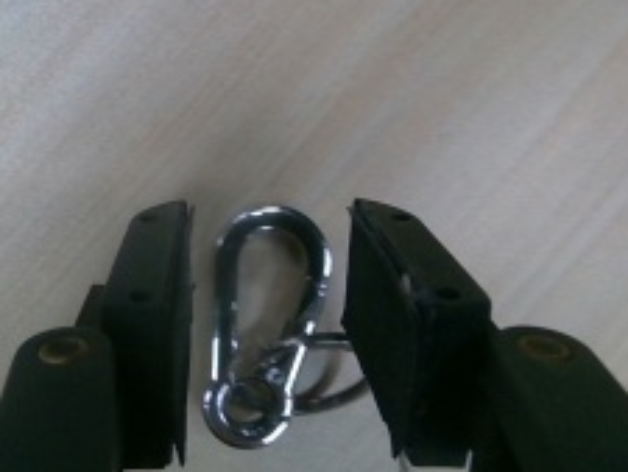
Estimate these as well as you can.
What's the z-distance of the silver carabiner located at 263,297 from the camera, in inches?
approximately 5.0 in
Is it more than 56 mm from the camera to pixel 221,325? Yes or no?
yes
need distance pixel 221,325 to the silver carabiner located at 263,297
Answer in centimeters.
approximately 1.1 cm
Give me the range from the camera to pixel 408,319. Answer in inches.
approximately 3.1 in
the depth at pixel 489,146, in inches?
approximately 5.5 in
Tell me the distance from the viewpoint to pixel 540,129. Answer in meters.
approximately 0.143 m
